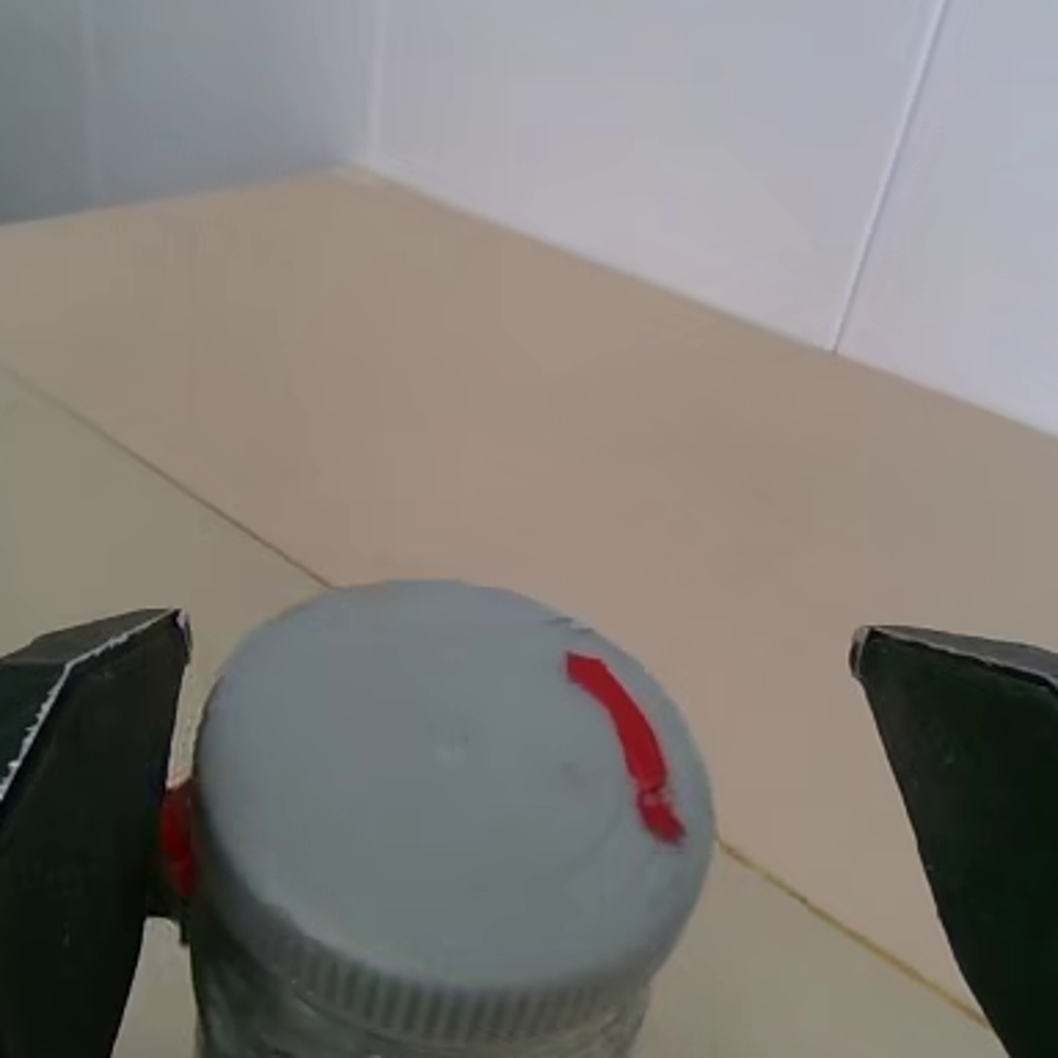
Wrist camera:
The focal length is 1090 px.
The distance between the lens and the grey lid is 3.2 in.
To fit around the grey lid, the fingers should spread 1.6 in.
